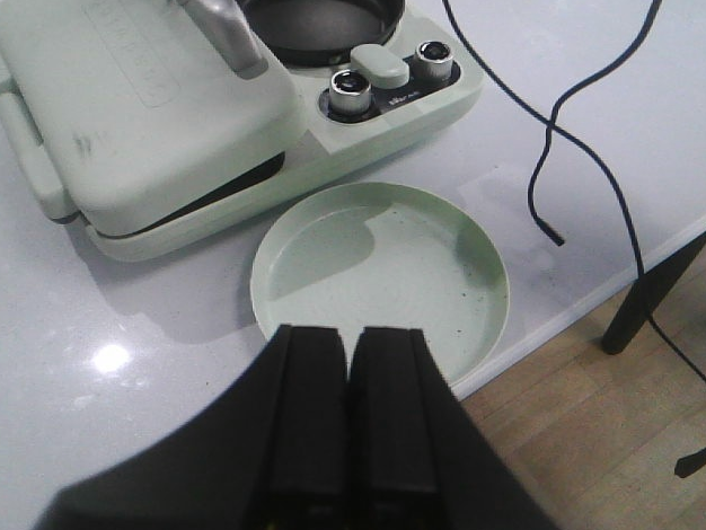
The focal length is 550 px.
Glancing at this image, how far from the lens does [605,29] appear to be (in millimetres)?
617

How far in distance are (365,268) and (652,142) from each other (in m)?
0.309

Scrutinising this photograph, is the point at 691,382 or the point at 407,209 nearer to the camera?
the point at 407,209

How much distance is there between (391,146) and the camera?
1.483 feet

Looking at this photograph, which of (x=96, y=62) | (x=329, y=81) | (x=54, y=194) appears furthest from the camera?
(x=329, y=81)

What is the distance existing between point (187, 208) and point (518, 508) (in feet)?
1.133

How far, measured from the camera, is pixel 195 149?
1.155 feet

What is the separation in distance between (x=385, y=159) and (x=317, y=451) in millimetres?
432

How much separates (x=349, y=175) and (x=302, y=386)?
395 mm

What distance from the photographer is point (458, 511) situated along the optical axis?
69 millimetres

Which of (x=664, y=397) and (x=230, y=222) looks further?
(x=664, y=397)

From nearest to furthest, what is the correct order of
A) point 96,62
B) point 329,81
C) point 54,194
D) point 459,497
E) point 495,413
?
point 459,497 → point 54,194 → point 96,62 → point 329,81 → point 495,413

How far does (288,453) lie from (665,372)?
4.547ft

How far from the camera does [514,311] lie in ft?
1.349

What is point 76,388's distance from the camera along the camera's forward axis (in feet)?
1.209

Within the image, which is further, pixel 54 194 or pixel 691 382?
pixel 691 382

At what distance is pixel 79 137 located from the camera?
35.9 centimetres

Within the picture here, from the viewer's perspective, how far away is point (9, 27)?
41.7 cm

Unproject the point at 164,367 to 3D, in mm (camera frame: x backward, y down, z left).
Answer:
(-379, 69, 128)

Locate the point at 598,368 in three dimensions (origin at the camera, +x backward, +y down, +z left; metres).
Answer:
(-1.256, 0.229, -0.547)

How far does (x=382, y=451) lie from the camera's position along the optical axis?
79 millimetres

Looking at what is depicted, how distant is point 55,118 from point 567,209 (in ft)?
1.302

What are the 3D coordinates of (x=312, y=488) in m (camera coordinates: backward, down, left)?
(-0.074, 0.029, 0.005)
